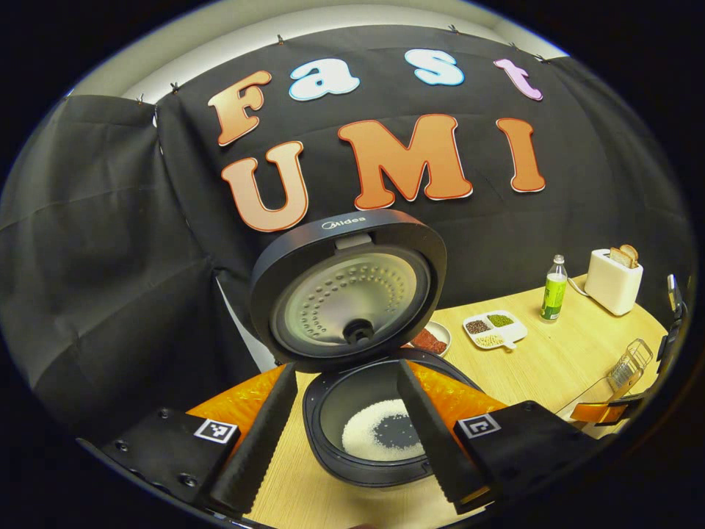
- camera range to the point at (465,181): 22.7 inches.
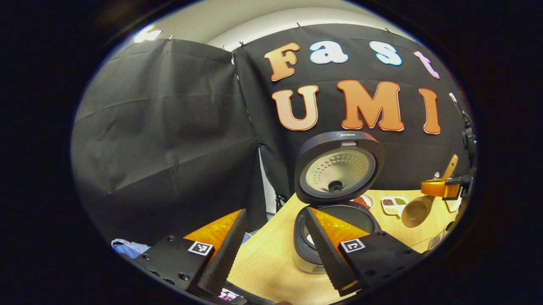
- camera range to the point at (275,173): 47.1 inches.
